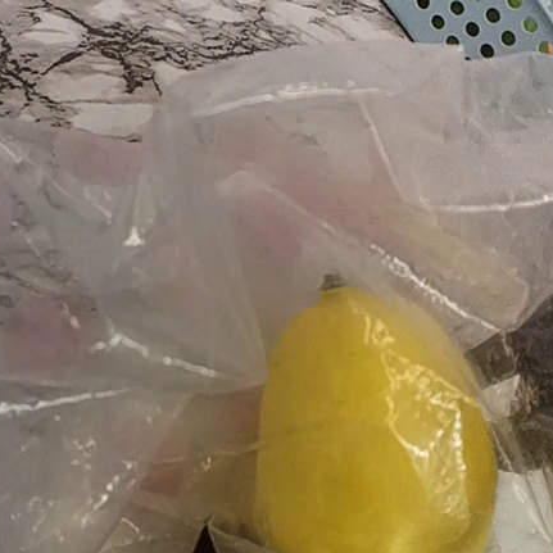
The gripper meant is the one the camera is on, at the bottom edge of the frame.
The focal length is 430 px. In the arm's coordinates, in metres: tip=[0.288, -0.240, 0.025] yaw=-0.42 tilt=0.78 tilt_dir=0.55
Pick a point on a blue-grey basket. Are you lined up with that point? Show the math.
Blue-grey basket: at (492, 28)
Going straight down, the gripper lands at: (198, 526)
Offset right in the image ≈ 0.144 m
Offset up in the image ≈ 0.214 m
Image right, in the arm's axes = (cos(yaw), sin(yaw)) = (cos(-0.42), sin(-0.42)) = (0.913, -0.408)
Image up, in the arm's axes = (-sin(yaw), cos(yaw)) = (0.408, 0.913)
Move = offset right × image right + offset up × image up = 0.144 × (0.913, -0.408) + 0.214 × (0.408, 0.913) = (0.219, 0.137) m
Goal = tip + move = (0.288, -0.240) + (0.219, 0.137) = (0.507, -0.103) m
Distance to move = √(0.219² + 0.137²) = 0.258 m
Lined up (within 0.02 m)? 0.258 ≥ 0.02, so no
